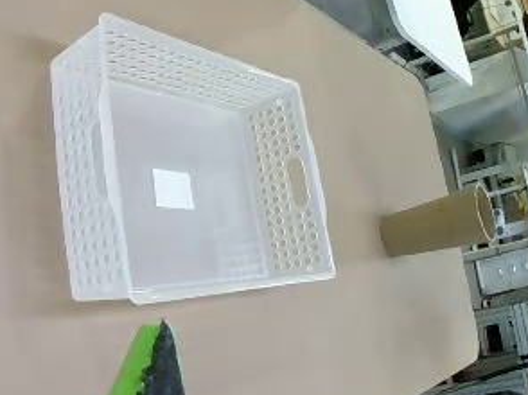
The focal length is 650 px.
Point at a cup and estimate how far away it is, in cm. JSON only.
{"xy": [437, 223], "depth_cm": 93.8}
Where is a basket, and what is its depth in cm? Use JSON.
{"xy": [191, 162], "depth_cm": 61.7}
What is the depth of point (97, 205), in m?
0.429
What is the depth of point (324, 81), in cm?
92.6
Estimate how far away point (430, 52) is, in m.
1.569
